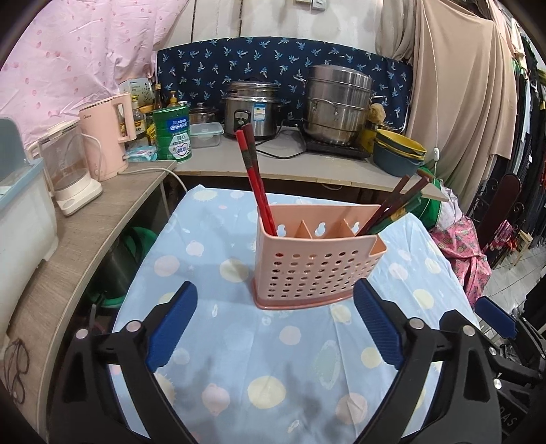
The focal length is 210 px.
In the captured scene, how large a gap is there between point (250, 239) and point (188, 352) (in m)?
0.240

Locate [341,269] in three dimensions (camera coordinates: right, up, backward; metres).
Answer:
(0.089, -0.062, -0.259)

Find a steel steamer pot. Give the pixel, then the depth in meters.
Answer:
[336,104], 0.665 meters

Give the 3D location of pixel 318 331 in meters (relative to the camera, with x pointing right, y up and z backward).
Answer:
(0.066, -0.160, -0.271)

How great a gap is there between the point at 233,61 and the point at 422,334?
1.206 m

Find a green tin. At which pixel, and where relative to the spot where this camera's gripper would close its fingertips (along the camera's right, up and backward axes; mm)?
(172, 137), offset (-325, 307, -452)

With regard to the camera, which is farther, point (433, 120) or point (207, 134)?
point (433, 120)

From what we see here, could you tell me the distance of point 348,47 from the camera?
77.1cm

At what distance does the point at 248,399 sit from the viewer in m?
0.187

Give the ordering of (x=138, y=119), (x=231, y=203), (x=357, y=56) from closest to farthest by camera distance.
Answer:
(x=231, y=203) → (x=138, y=119) → (x=357, y=56)

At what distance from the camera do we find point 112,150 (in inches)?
18.26

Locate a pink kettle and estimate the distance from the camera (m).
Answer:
(106, 137), 0.424 m

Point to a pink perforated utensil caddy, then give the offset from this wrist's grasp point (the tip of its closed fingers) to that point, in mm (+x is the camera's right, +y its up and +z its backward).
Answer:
(317, 260), offset (51, -10, -106)

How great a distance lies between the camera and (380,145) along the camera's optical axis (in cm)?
71.9

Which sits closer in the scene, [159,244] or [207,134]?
[159,244]

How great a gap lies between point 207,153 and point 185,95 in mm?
598

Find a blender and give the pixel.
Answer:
[70, 178]

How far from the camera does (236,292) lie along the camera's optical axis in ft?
1.016

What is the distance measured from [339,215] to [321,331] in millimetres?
170

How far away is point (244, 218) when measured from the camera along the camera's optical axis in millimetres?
458

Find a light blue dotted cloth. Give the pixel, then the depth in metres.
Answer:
(212, 253), 0.366 metres

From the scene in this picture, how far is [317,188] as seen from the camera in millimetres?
704

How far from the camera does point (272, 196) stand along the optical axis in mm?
545
